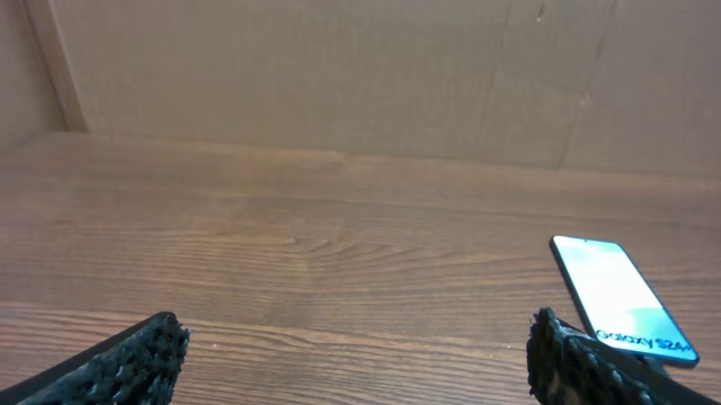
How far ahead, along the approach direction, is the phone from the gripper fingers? roughly 0.168 metres
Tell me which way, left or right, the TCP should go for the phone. right
